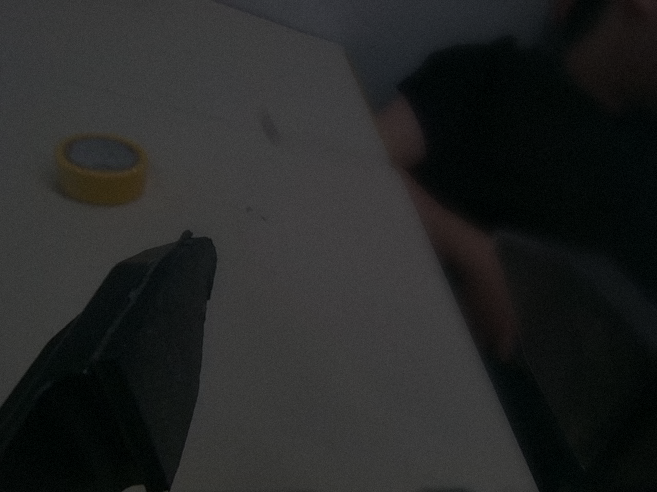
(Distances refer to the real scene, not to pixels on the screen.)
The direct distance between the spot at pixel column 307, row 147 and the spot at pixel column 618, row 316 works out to 346 millimeters.
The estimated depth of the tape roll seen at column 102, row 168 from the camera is 226 millimeters.
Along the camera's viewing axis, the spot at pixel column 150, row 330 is 62 millimeters out.
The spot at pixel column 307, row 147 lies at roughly 384 millimeters from the camera.
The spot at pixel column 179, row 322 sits 74 millimeters from the camera.
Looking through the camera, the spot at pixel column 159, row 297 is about 66 millimeters away.
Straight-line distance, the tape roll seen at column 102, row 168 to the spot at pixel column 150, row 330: 200 millimeters.
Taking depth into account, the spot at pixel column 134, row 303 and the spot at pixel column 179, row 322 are 13 millimeters apart.
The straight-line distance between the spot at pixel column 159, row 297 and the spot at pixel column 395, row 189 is 349 millimeters.
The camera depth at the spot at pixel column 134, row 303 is 63 millimeters.
